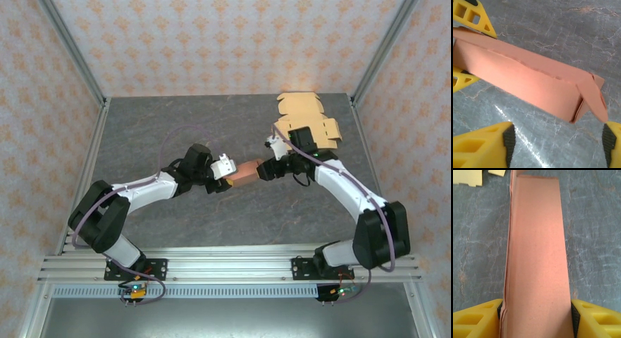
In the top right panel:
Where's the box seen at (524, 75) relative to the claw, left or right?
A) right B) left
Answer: B)
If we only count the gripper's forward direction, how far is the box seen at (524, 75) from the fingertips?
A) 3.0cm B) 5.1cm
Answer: B)
